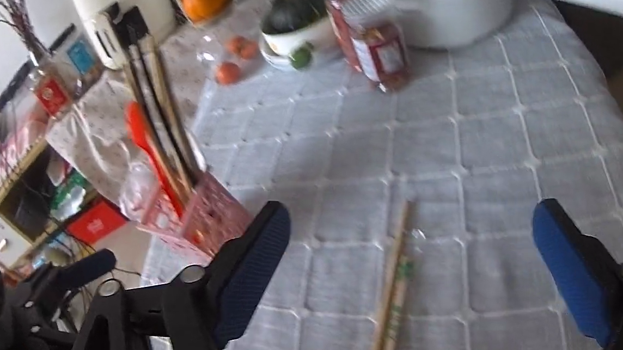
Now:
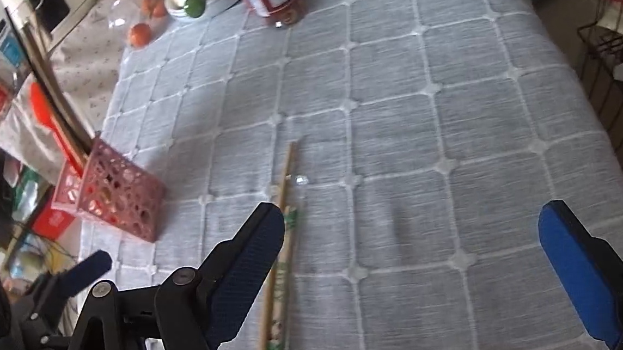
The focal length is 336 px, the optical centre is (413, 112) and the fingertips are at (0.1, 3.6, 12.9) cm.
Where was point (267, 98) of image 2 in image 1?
[377, 157]
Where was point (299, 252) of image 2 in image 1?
[413, 297]
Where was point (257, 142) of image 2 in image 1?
[369, 196]
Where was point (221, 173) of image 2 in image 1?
[330, 221]
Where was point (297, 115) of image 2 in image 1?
[410, 176]
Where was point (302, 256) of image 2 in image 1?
[417, 301]
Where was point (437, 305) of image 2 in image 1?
[537, 341]
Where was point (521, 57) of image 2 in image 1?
[605, 137]
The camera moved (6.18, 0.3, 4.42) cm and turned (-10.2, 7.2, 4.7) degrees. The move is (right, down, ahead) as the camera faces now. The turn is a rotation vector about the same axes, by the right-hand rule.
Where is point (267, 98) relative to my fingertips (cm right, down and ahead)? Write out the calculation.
Same point in image 1: (377, 157)
Lens distortion: too large to triangulate
Depth ~ 30.4 cm
Right of the camera ~ -14.1 cm
Down from the camera ~ -1.4 cm
Offset = (right, down, depth) - fingertips = (-14.1, -1.4, 30.4) - (0.1, 3.6, 12.9) = (-14.2, -5.0, 17.5) cm
Between the fingers? no
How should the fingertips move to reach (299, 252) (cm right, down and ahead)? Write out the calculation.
Same point in image 1: (413, 297)
Lens distortion: too large to triangulate
Depth ~ 22.0 cm
Right of the camera ~ -8.3 cm
Down from the camera ~ 10.2 cm
Offset = (right, down, depth) - fingertips = (-8.3, 10.2, 22.0) - (0.1, 3.6, 12.9) = (-8.4, 6.6, 9.1) cm
Between the fingers? no
